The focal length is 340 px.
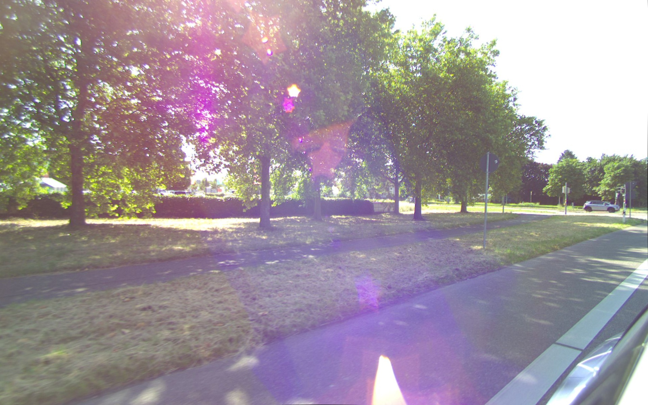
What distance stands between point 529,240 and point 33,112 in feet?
67.9

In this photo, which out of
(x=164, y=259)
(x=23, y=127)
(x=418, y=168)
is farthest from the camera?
(x=418, y=168)

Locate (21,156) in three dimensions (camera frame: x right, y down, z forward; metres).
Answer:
(-16.79, -2.26, 18.85)

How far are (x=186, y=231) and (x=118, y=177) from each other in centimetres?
737

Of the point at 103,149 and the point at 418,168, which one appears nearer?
the point at 103,149

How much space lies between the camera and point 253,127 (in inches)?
505

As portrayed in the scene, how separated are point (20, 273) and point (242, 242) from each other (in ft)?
19.6

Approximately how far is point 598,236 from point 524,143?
850 inches

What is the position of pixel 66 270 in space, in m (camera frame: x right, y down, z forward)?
(-5.42, 1.48, 7.17)

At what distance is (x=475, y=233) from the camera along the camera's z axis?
621 inches

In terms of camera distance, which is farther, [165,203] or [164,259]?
[165,203]

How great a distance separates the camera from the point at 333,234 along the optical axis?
48.3 feet

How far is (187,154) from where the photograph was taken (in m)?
19.0

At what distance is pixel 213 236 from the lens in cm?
1385

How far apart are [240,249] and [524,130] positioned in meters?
36.7

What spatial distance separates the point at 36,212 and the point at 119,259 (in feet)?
70.3

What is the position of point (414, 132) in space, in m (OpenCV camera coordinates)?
(7.33, -4.87, 25.78)

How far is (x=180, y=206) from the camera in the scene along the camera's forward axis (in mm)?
27459

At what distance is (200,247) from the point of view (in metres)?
10.3

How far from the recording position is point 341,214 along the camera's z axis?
109 feet

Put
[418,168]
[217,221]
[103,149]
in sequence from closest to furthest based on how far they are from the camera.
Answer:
[103,149] → [418,168] → [217,221]

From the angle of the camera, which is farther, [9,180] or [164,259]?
[9,180]

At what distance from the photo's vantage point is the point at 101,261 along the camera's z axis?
7749 mm
